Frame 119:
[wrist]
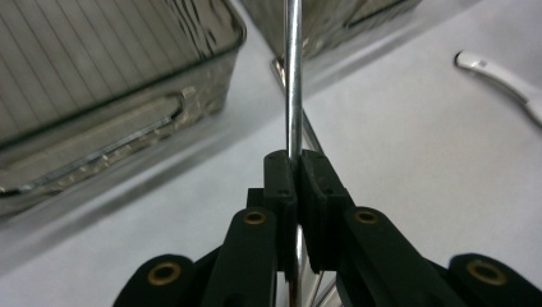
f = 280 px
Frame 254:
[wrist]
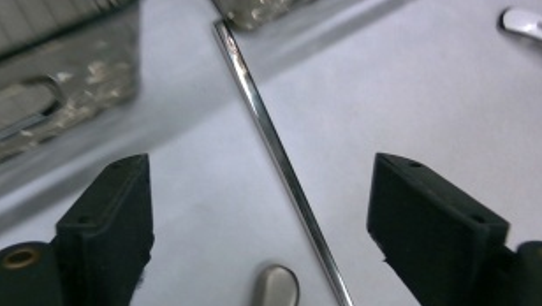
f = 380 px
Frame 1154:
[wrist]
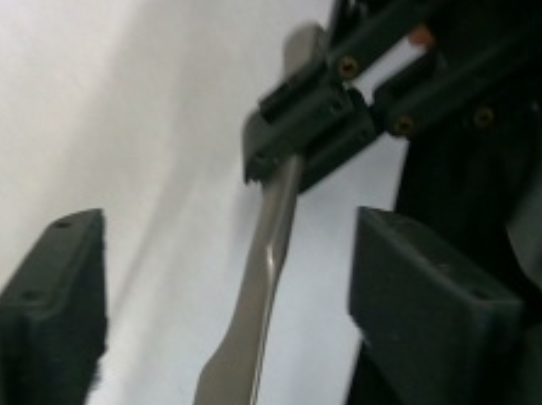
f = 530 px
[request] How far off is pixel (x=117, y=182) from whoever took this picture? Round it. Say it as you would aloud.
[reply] Eight inches.
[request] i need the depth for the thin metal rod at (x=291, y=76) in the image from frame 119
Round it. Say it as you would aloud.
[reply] Four inches.
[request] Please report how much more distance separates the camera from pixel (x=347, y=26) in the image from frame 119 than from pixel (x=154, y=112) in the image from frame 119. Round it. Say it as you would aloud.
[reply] Two inches.
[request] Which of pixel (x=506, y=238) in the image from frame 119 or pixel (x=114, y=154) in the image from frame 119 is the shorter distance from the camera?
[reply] Pixel (x=114, y=154) in the image from frame 119.
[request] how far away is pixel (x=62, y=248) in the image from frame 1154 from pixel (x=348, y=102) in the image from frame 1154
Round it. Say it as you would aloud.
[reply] Four inches.
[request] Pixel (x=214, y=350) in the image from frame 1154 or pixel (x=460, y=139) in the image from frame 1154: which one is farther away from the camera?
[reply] Pixel (x=460, y=139) in the image from frame 1154.
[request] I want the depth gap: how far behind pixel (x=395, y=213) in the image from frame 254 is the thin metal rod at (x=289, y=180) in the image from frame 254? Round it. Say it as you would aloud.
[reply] Three inches.
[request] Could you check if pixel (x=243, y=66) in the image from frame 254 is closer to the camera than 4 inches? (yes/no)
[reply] No.
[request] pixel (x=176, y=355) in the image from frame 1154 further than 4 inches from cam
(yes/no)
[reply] Yes.
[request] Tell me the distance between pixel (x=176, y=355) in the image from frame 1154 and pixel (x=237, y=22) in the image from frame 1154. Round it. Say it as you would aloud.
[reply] Six inches.
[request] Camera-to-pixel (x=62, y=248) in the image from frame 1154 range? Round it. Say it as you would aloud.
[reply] Three inches.
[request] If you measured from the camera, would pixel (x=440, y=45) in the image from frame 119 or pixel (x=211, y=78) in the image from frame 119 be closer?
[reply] Pixel (x=211, y=78) in the image from frame 119.
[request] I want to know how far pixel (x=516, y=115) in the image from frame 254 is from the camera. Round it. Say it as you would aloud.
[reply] Nine inches.
